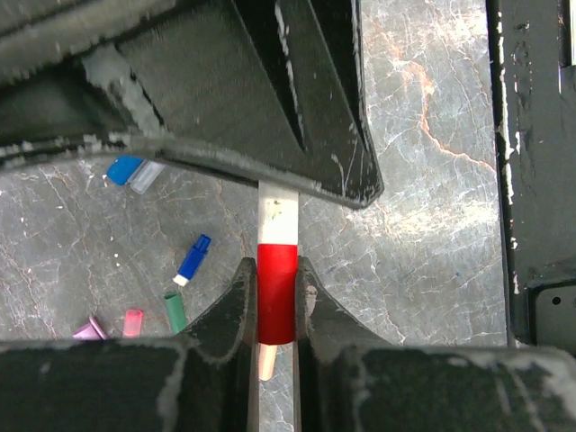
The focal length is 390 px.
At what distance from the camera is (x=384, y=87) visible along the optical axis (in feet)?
0.898

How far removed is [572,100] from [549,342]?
17.7 centimetres

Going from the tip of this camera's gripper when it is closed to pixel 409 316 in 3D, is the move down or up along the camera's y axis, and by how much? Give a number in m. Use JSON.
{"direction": "down", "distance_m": 0.058}

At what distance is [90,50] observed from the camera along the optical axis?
6.3 cm

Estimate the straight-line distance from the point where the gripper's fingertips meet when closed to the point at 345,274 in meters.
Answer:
0.156

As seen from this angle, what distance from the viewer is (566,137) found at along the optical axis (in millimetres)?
275

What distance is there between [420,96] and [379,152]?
0.156 feet

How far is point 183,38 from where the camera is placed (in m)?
0.078

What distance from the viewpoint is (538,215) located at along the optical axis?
28.4cm

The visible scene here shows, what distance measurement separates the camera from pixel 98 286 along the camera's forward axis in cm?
30.2

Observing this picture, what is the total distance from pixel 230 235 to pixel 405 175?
0.445ft

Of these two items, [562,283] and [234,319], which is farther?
[562,283]

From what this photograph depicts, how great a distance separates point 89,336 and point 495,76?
1.151ft

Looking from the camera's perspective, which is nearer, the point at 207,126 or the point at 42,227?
the point at 207,126

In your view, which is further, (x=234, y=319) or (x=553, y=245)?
(x=553, y=245)

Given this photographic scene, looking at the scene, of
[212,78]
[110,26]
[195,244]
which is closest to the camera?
[110,26]

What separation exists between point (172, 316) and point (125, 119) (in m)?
0.248

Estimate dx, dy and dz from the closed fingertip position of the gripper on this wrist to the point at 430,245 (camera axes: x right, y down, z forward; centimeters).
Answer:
(11.0, 0.3, 14.2)

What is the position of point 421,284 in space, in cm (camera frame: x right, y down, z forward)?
(10.1, 5.2, 29.6)

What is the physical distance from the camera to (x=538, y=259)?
0.949ft

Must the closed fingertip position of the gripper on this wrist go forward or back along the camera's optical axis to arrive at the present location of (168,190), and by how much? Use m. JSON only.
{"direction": "forward", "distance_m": 0.139}

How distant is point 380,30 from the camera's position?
0.879ft

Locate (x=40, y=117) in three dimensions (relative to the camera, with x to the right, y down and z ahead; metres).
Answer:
(-0.040, -0.016, 0.062)

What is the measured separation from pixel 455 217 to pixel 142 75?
26.3 centimetres

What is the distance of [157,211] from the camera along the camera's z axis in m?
0.291

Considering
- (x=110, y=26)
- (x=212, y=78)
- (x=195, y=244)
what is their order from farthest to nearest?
(x=195, y=244) → (x=212, y=78) → (x=110, y=26)

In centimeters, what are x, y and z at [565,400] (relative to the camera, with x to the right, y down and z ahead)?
(2.3, 1.5, 3.2)
